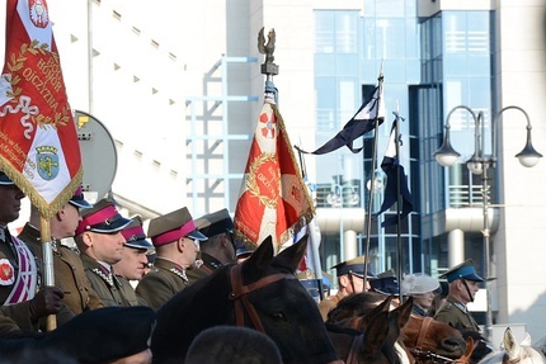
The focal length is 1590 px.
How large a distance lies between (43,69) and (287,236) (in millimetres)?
4952

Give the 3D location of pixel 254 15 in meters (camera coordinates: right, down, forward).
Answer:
(-0.91, -8.22, 78.92)

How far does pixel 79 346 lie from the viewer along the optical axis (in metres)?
4.55

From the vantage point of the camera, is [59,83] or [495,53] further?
[495,53]

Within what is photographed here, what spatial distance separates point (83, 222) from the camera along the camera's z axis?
10.7 m

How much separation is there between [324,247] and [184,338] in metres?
66.9

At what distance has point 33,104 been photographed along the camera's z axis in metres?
9.11

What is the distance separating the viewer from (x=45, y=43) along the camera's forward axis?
30.8ft

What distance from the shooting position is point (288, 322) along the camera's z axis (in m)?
7.33

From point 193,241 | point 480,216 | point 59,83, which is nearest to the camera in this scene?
point 59,83

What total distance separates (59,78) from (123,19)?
4191cm

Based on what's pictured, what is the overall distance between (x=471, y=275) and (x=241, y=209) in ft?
22.8

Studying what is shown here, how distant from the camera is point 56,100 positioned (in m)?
9.24

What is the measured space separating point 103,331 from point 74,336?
9 cm

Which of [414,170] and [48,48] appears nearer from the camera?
[48,48]

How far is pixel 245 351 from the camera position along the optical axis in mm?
4087

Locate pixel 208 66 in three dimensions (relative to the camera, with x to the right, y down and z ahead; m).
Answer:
(-3.21, -5.79, 79.86)

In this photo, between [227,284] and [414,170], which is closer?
[227,284]

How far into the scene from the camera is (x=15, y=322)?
23.4 ft

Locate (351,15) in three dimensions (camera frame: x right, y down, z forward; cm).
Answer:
(382, -814, 7833)

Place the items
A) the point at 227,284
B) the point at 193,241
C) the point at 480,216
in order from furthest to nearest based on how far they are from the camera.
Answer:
the point at 480,216 → the point at 193,241 → the point at 227,284

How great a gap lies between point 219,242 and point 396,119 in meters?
8.01

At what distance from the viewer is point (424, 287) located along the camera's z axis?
1796 centimetres
